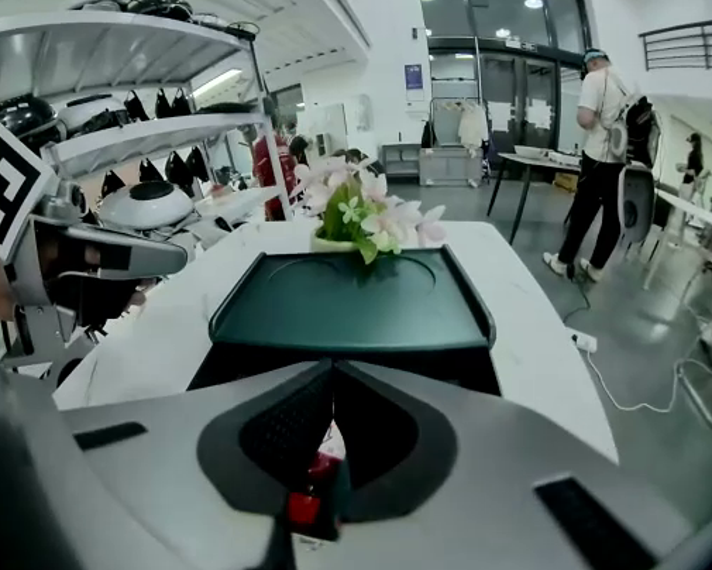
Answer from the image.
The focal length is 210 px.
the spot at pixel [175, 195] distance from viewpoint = 60cm
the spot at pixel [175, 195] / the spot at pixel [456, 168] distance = 400cm
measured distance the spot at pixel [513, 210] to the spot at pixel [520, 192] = 106cm
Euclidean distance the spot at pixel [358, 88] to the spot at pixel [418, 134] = 139cm
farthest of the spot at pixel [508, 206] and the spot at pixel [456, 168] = the spot at pixel [456, 168]
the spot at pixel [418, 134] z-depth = 328cm
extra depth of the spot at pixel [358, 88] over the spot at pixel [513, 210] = 57cm
